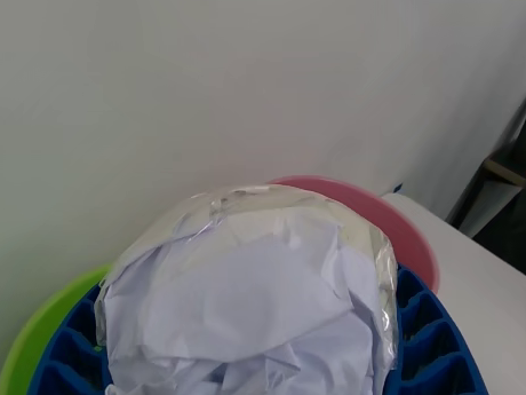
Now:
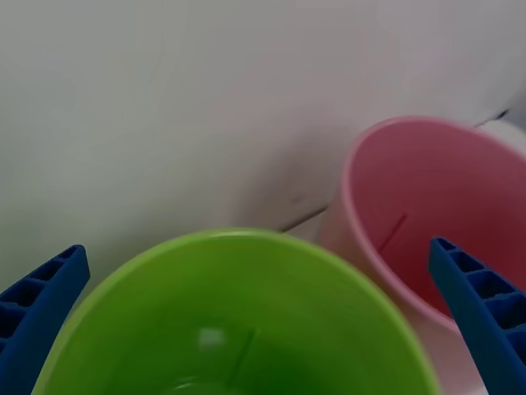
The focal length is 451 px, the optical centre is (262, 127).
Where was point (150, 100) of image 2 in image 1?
[91, 163]
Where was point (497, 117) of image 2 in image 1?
[395, 190]
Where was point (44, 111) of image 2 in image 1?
[11, 169]
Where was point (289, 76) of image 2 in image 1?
[201, 147]
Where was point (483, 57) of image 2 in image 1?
[364, 136]
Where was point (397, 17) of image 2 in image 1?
[283, 103]
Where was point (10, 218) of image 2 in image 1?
out of view
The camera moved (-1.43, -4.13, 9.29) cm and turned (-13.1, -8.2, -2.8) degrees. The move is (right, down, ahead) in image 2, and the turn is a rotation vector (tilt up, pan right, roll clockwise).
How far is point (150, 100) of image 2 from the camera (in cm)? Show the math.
In image 1: (91, 163)
Lens distortion: small
With the camera's turn undone = (91, 163) rotated by (13.1, 8.2, 2.8) degrees = (161, 53)
Parallax in y = 53 - 100 = -47 px
Pixels from centre = 53 - 127 = -74 px
Depth = (focal length · move down - pixels from centre · move ahead) / parallax = (451 · (-4.13) - (-74) · 9.29) / (-47) = (-1862.63 - (-687.46)) / (-47) = -1175.17 / (-47) = 25.0 cm
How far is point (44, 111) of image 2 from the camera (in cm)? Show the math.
In image 1: (11, 169)
Lens distortion: small
With the camera's turn undone = (11, 169) rotated by (13.1, 8.2, 2.8) degrees = (89, 56)
Parallax in y = 56 - 111 = -55 px
Pixels from centre = 56 - 127 = -71 px
Depth = (focal length · move down - pixels from centre · move ahead) / parallax = (451 · (-4.13) - (-71) · 9.29) / (-55) = (-1862.63 - (-659.59)) / (-55) = -1203.04 / (-55) = 21.9 cm
